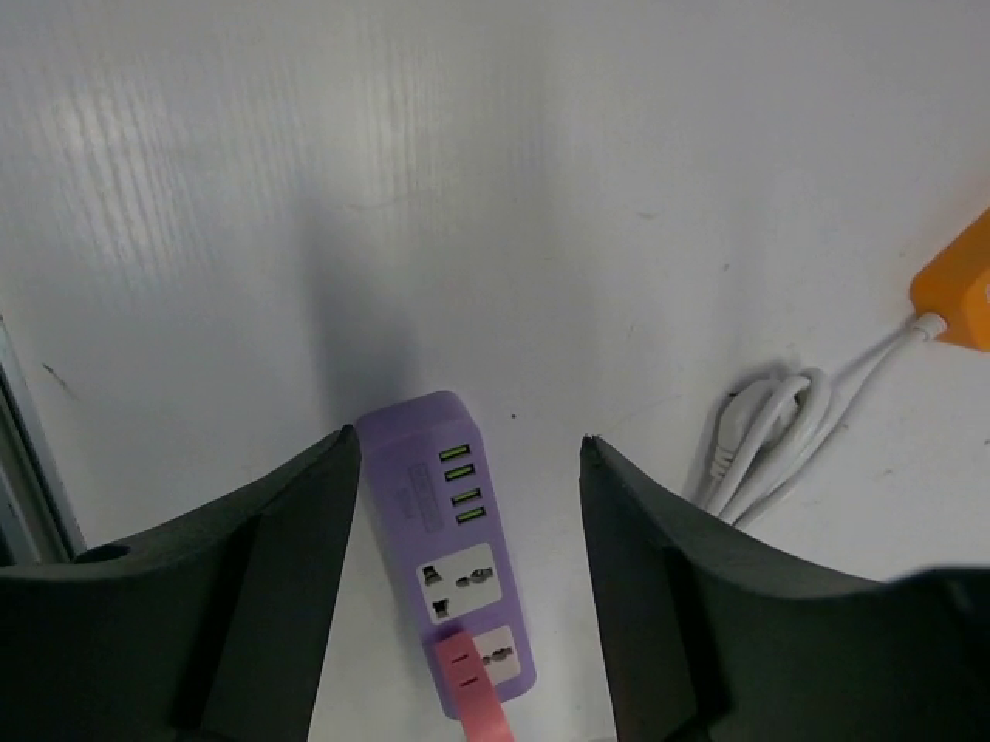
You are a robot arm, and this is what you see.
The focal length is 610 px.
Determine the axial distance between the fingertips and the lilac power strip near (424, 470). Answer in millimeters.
About 44 mm along the axis.
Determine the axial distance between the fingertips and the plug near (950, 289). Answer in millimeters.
About 159 mm along the axis.
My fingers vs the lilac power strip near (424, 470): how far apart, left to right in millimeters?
My estimate is 22 mm to the left.
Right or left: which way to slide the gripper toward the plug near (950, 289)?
Going by the photo, right.
